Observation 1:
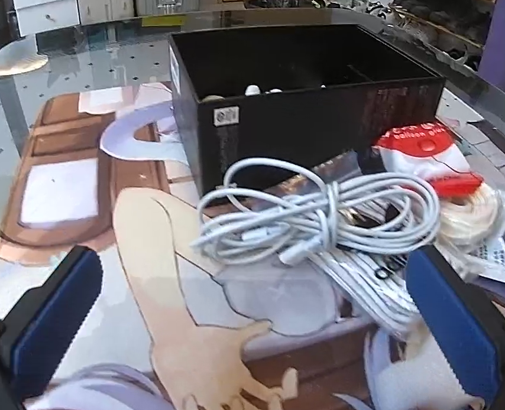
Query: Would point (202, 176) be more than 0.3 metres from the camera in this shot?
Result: No
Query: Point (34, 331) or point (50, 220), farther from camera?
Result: point (50, 220)
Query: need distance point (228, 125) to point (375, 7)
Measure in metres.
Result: 2.082
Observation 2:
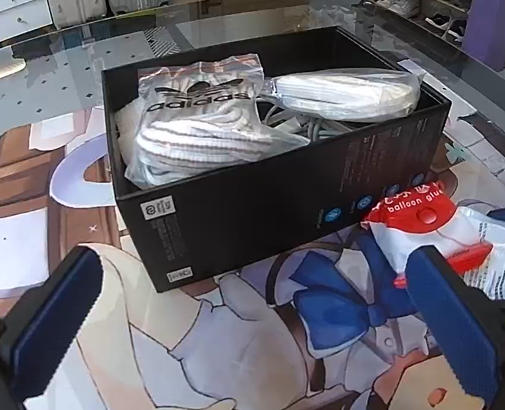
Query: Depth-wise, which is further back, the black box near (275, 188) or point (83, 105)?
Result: point (83, 105)
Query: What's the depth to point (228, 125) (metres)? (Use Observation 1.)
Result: 0.187
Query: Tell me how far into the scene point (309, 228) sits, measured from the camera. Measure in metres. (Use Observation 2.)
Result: 0.198
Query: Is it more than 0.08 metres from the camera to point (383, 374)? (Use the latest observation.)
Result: Yes
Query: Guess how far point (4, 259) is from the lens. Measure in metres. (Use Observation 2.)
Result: 0.194
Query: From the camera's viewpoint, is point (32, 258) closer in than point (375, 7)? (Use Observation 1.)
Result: Yes
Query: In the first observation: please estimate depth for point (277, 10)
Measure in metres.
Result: 0.596
